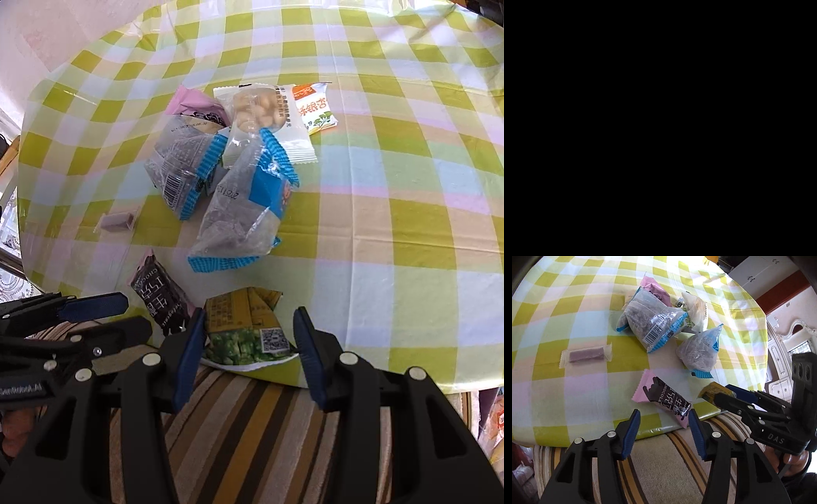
The Euclidean distance from the pink-and-black chocolate bar seen at (662, 399) to the pink packet seen at (657, 292) measures 16 centimeters.
Of the pink-and-black chocolate bar seen at (662, 399) and the pink packet seen at (657, 292), the shallower in depth is the pink-and-black chocolate bar.
In this image, the depth of the small purple bar seen at (586, 355) is roughly 11 centimeters.
Along the camera's viewing axis, the surface at (755, 421) is 8 centimeters out.
The depth of the striped cushion seen at (665, 465) is 10 centimeters.
The vector from the striped cushion seen at (665, 465) to the small purple bar seen at (586, 355) has a length of 15 centimeters.
